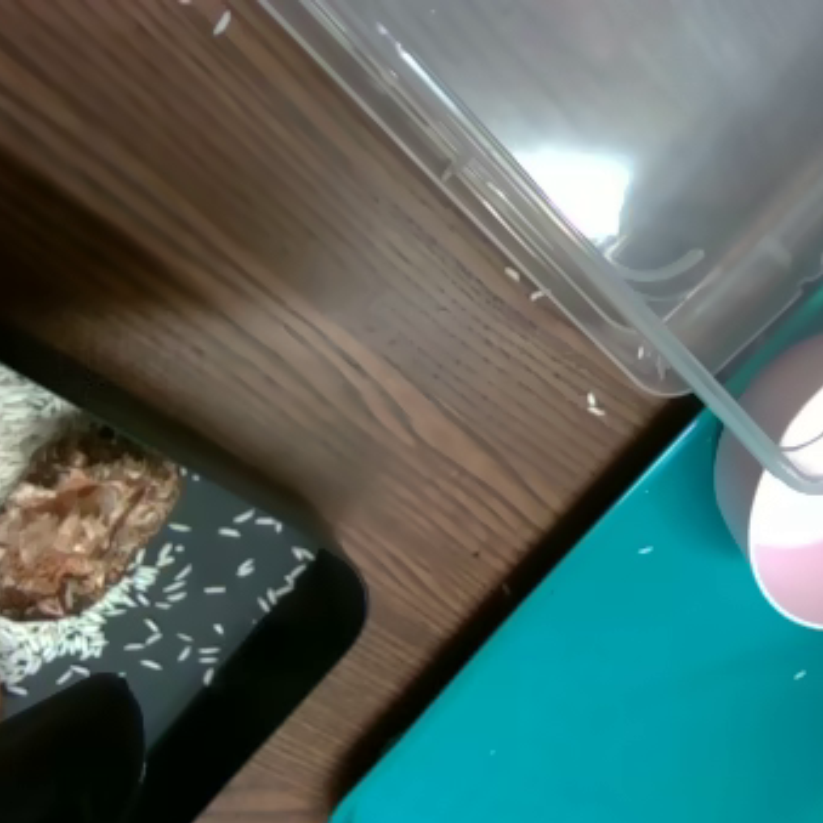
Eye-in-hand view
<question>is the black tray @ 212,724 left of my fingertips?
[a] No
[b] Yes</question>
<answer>b</answer>
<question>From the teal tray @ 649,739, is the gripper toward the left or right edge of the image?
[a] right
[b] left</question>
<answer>b</answer>
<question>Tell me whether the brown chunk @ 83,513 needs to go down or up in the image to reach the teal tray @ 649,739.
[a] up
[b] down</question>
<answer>b</answer>
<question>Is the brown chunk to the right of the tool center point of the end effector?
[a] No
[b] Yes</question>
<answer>a</answer>
